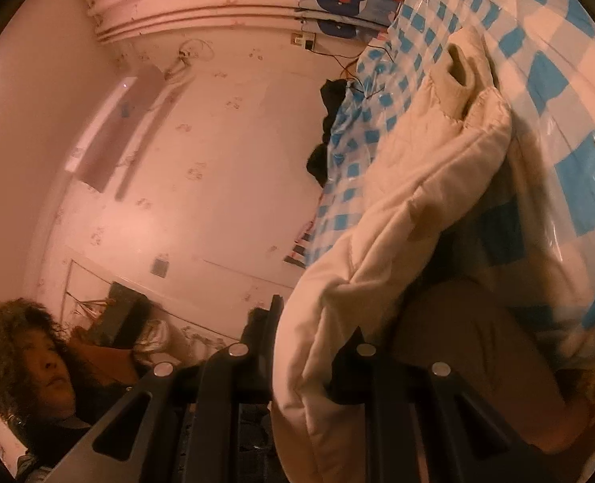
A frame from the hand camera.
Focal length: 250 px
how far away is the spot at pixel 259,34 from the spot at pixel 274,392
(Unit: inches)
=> Straight line: 68.3 in.
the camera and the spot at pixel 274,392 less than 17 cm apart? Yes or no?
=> Yes.
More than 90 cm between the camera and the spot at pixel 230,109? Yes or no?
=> Yes.
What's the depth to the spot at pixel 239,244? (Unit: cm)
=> Roughly 113.7 cm.
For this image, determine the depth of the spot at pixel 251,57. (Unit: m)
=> Roughly 1.341 m.
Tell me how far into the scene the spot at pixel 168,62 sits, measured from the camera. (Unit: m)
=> About 1.383 m from the camera.
